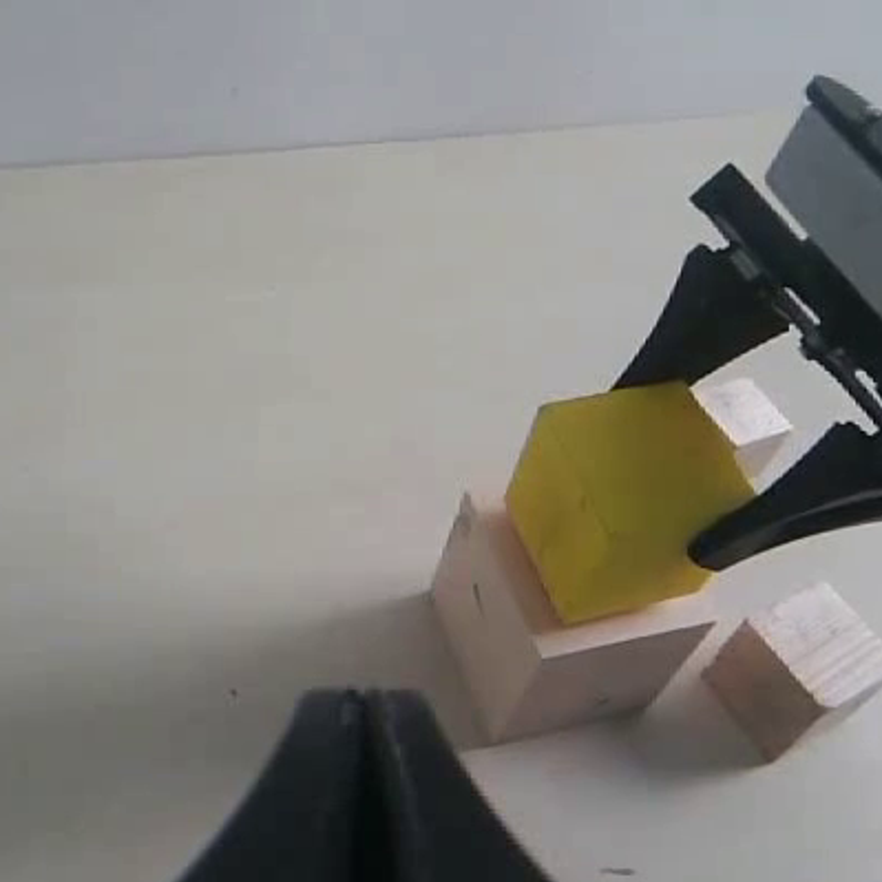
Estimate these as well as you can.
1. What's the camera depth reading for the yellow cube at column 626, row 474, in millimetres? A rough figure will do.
381
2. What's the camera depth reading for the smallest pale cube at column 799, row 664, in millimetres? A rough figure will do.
456
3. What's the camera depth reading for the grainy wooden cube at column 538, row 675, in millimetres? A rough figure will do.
415
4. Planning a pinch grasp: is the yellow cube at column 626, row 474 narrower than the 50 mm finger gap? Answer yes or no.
No
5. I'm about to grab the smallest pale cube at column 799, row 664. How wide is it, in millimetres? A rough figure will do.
68
